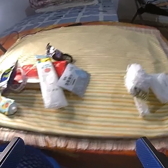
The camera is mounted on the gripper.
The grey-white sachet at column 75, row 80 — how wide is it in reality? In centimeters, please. Best guess: 5.9 centimeters.
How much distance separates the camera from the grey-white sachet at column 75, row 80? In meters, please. That's 0.280 meters.
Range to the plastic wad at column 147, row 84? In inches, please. Its depth is about 7.8 inches.
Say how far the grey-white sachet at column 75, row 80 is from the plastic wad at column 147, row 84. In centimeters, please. 14.3 centimeters or so.
